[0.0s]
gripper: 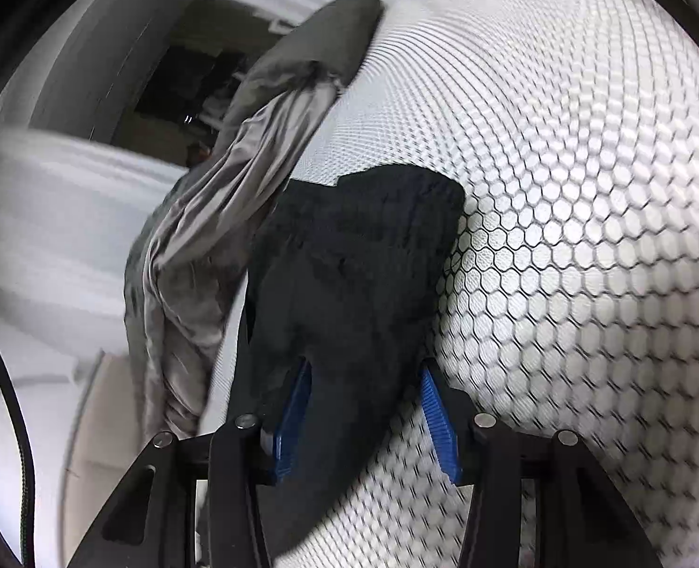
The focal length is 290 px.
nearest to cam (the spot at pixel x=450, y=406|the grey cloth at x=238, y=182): spot at pixel x=450, y=406
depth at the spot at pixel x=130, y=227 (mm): 1401
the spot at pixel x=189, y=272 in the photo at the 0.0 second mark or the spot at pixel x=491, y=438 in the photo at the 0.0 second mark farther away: spot at pixel x=189, y=272 in the photo at the 0.0 second mark
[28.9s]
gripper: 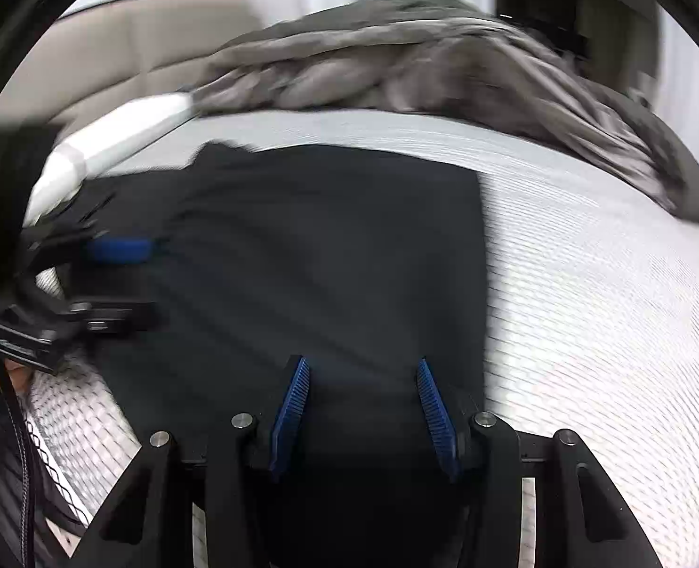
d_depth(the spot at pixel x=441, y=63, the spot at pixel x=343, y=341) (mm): 299
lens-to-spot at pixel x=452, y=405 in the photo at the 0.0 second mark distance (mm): 80
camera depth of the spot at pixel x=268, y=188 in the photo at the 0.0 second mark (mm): 581
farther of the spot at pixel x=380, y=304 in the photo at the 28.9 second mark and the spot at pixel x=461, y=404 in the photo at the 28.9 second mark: spot at pixel x=380, y=304 in the photo at the 28.9 second mark
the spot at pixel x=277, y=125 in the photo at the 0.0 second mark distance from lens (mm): 537
